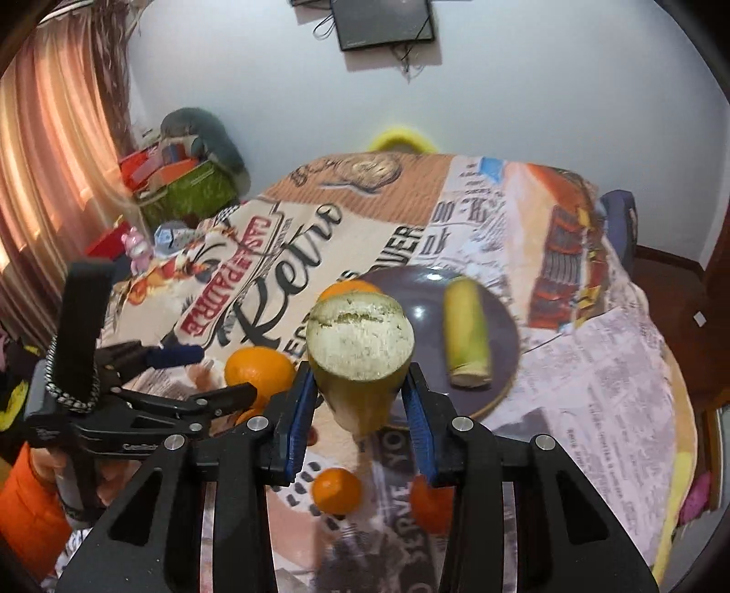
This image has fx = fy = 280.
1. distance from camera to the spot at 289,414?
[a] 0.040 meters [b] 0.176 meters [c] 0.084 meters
[c]
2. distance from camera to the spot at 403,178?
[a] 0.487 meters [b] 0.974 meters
[a]
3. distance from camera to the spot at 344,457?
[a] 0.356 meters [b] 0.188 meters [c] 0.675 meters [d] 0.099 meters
[b]
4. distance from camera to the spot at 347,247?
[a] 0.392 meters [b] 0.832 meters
[a]
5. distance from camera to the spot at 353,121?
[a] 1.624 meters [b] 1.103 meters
[b]
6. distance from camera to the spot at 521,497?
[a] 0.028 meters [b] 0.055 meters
[b]
